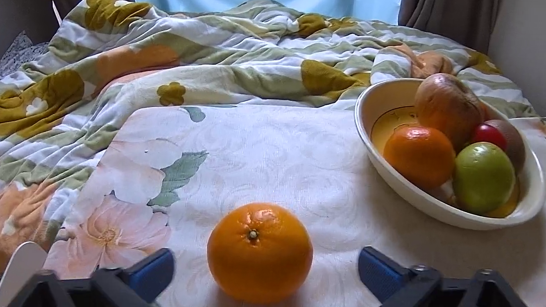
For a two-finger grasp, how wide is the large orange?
0.056 m
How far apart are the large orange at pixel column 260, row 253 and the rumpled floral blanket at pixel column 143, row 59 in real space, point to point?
0.734 m
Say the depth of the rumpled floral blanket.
0.705 m
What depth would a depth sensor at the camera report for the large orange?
0.144 m
